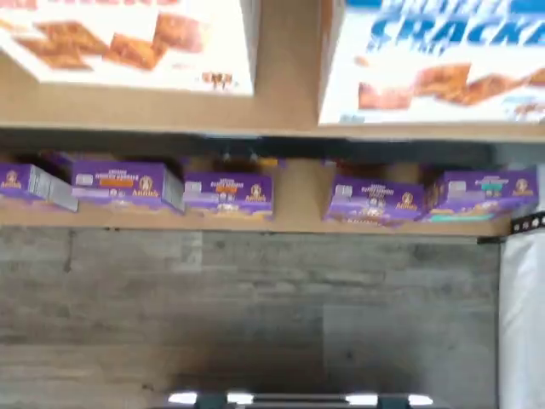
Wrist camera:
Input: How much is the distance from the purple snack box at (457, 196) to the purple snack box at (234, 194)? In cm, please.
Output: About 33.8cm.
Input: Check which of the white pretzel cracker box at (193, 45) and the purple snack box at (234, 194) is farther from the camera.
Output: The purple snack box.
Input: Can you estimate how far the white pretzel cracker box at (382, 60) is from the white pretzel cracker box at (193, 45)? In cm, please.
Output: About 9.6cm.
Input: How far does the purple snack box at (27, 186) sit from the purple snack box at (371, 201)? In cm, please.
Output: About 52.5cm.
